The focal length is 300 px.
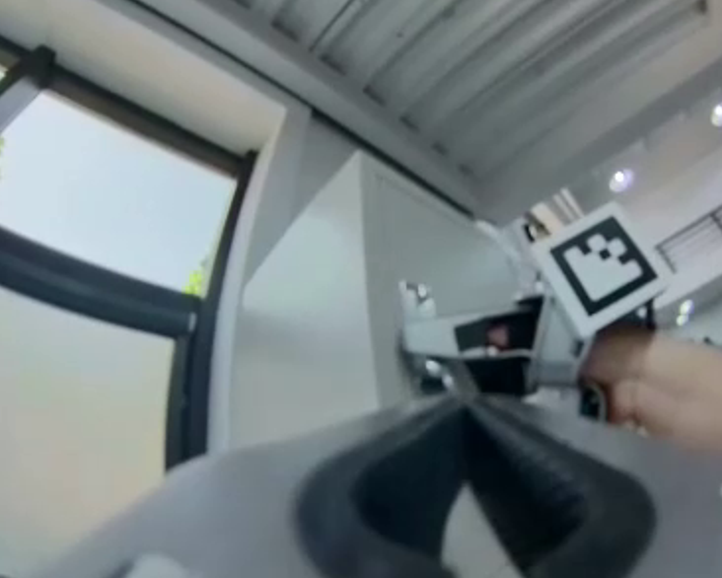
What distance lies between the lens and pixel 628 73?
908mm

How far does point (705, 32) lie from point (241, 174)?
242.5cm

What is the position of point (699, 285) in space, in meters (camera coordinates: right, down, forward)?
(6.601, 0.162, 3.461)

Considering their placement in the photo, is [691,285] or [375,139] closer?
[375,139]

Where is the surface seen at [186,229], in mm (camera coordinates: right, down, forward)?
(-578, -176, 964)

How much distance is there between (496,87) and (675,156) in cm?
587.8

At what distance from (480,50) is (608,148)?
899 millimetres

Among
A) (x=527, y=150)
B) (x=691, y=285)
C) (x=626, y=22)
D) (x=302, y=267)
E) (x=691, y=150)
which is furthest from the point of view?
(x=691, y=285)

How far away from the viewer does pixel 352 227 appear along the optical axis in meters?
0.301

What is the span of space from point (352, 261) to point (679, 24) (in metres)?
2.044

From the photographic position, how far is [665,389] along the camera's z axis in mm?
112

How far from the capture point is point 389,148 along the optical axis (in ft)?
4.276

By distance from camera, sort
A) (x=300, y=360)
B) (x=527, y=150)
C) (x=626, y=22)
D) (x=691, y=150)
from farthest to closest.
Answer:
(x=691, y=150) > (x=527, y=150) > (x=626, y=22) > (x=300, y=360)

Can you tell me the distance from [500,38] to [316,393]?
1.485 metres

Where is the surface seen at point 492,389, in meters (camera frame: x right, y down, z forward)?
(0.102, 0.086, 0.223)

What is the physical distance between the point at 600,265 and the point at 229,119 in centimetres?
127.4

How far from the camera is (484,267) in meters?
0.410

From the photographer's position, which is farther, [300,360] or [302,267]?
[302,267]

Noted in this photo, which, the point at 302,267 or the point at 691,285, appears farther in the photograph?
the point at 691,285

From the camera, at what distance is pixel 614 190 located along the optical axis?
4.565m

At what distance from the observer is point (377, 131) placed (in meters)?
1.224

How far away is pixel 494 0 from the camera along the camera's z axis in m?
0.793

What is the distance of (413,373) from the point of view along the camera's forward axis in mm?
236
